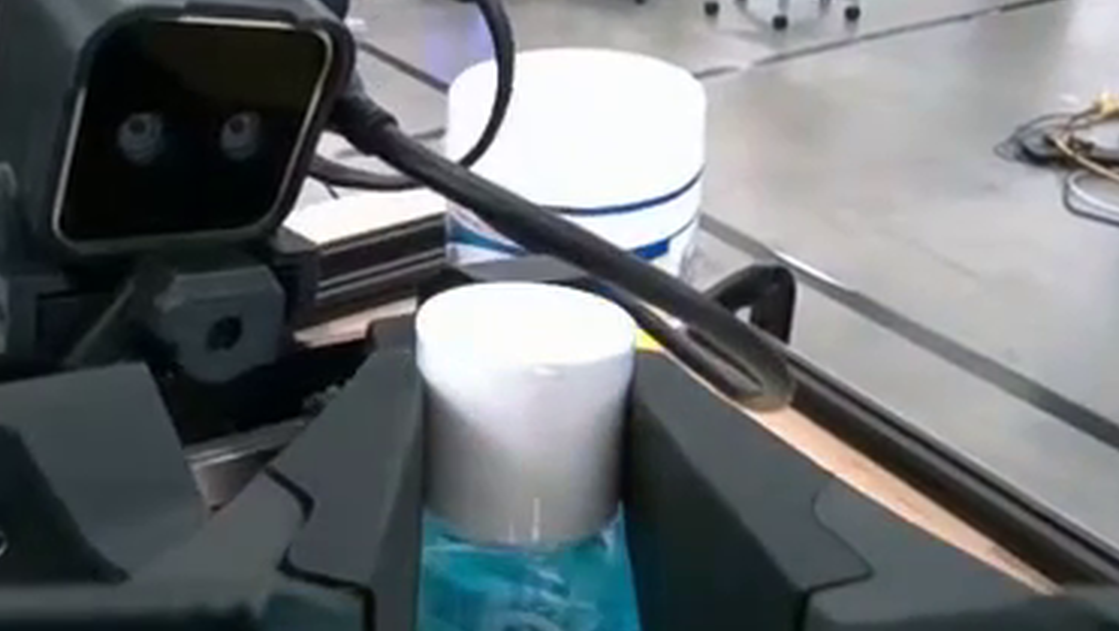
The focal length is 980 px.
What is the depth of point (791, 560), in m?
0.06
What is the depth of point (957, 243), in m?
2.54
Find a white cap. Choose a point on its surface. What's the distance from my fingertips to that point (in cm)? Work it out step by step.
Where the fingertips would meet: at (519, 391), depth ≈ 10.9 cm
White cap: at (523, 342), depth ≈ 9.6 cm
Forward = object depth − fingertip depth = 9.6 − 10.9 = -1.3 cm
Right of the fingertips ≈ -0.1 cm
Down from the fingertips ≈ -0.7 cm
Distance = √(forward² + right² + down²) = √((-1.3)² + (-0.1)² + (-0.7)²) = 1.5 cm
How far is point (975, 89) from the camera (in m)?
3.62
